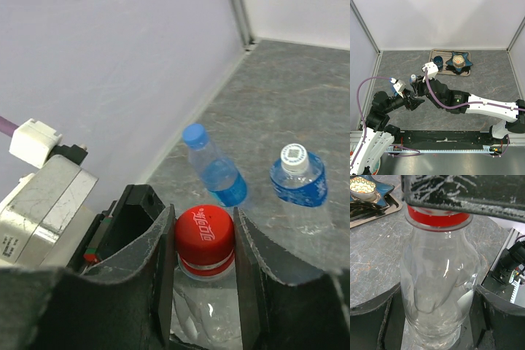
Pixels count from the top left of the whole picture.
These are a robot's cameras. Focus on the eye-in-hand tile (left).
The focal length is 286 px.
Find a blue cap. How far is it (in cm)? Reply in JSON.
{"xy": [194, 136], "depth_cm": 38.1}
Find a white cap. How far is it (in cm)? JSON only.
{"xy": [294, 155], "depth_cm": 32.8}
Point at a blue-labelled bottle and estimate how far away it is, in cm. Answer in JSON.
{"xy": [298, 182], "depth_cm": 34.5}
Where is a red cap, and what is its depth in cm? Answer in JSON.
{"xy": [205, 232], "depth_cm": 11.8}
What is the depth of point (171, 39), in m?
0.661
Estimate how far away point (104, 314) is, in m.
0.031
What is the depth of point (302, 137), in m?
0.584
